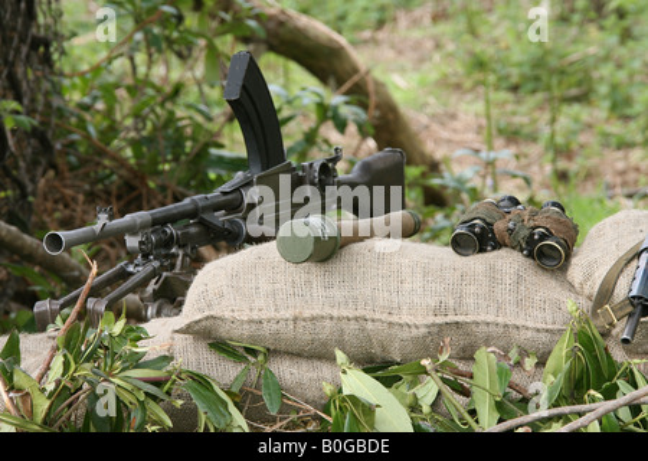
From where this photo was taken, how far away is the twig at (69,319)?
153.9 centimetres.
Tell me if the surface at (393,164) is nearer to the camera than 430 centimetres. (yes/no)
Yes.
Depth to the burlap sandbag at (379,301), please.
166.0 centimetres.
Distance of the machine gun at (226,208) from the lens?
189.5 centimetres.
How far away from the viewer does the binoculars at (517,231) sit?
169.0 centimetres.
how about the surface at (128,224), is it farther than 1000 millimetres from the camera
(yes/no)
Yes.
